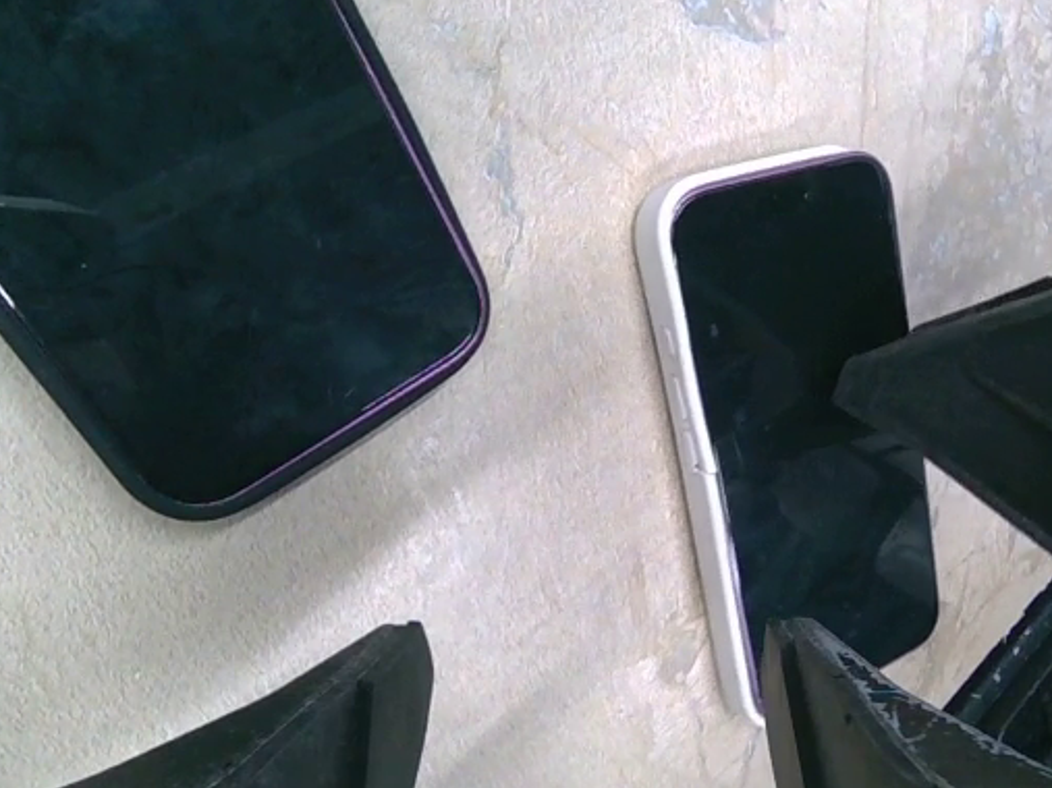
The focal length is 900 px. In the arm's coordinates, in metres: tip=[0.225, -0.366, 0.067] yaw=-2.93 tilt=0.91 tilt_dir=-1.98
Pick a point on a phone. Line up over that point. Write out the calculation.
Phone: pixel (140, 148)
Going straight down, the gripper lands at: (445, 574)
Gap right in the image ≈ -0.057 m
Gap up in the image ≈ 0.078 m
Image right, in the arm's axes = (cos(yaw), sin(yaw)) = (cos(-2.93), sin(-2.93)) = (-0.978, -0.210)
Image up, in the arm's axes = (-sin(yaw), cos(yaw)) = (0.210, -0.978)
Move = gap right × image right + gap up × image up = -0.057 × (-0.978, -0.210) + 0.078 × (0.210, -0.978) = (0.072, -0.064) m
New position = tip + move = (0.225, -0.366) + (0.072, -0.064) = (0.297, -0.430) m
Distance to move = √(0.072² + (-0.064)²) = 0.096 m
Lined up before the move (within 0.02 m)? 0.096 ≥ 0.02, so no
